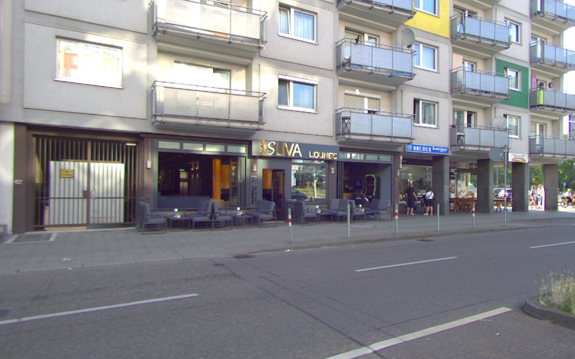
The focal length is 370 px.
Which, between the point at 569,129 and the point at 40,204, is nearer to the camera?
the point at 40,204

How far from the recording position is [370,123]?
52.7 feet

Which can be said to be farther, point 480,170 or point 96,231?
point 480,170

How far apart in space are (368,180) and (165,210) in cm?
1018

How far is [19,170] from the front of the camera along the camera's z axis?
11287 millimetres

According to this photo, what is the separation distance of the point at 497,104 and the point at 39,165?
2335cm

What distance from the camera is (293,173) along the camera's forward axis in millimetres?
15735

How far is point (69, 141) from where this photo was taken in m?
14.5

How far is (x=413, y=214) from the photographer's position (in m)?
17.7

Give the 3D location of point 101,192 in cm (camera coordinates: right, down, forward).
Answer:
(-625, 42, 1276)

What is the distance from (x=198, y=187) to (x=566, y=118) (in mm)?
26839

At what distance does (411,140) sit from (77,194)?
14504 millimetres

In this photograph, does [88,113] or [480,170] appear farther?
[480,170]

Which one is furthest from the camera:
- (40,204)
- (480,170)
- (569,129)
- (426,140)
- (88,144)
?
(569,129)

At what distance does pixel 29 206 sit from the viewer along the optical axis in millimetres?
11785

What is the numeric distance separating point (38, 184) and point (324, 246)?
37.9 feet

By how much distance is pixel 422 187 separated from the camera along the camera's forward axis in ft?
74.3

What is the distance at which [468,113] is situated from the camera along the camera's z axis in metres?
22.5

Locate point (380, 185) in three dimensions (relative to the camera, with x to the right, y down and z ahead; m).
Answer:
(4.71, 0.28, 18.58)

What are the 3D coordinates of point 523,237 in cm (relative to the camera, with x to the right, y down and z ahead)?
(731, 174, 1120)

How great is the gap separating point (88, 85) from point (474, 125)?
1965cm

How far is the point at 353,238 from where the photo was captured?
35.6 feet

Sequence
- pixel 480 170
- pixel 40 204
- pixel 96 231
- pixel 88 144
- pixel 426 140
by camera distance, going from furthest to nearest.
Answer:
pixel 480 170 → pixel 426 140 → pixel 88 144 → pixel 40 204 → pixel 96 231
